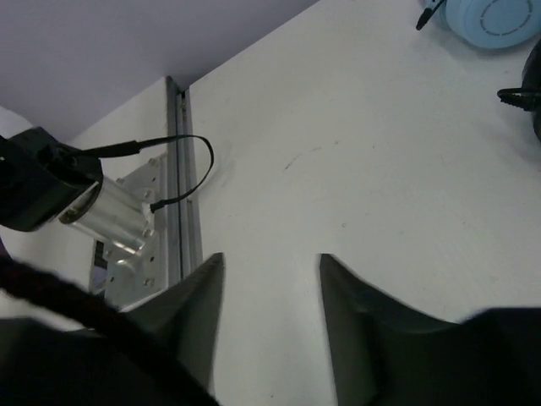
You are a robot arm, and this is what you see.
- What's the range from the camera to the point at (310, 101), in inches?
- 14.8 inches
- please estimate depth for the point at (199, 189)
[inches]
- 15.6 inches
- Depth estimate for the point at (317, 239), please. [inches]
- 11.4 inches
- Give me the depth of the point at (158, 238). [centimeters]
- 36.2 centimeters
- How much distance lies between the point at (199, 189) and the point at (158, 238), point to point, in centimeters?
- 7.5 centimeters
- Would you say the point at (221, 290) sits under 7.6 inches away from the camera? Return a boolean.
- True
